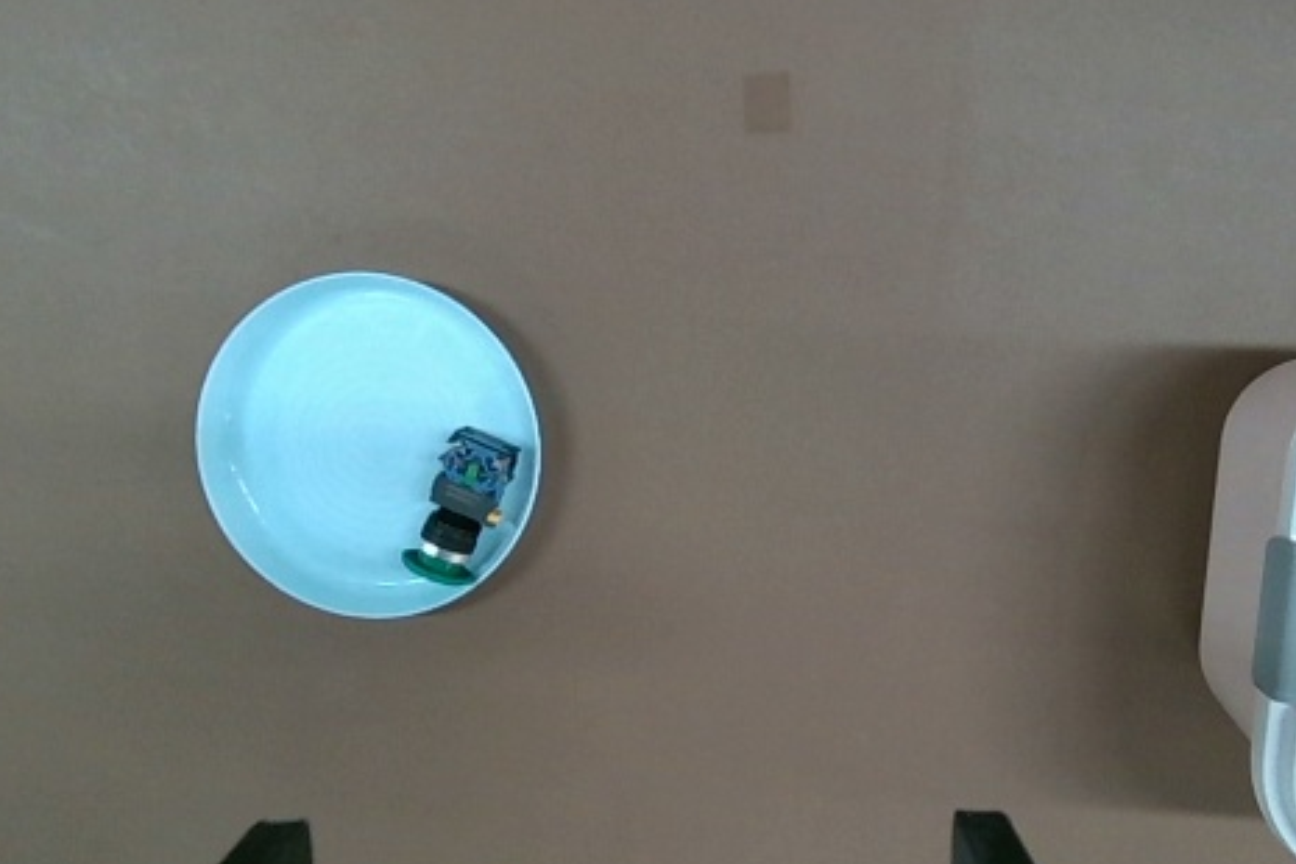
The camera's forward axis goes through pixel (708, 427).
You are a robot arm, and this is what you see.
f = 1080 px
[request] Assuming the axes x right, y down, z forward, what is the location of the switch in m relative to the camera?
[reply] (-0.126, 0.039, 0.559)
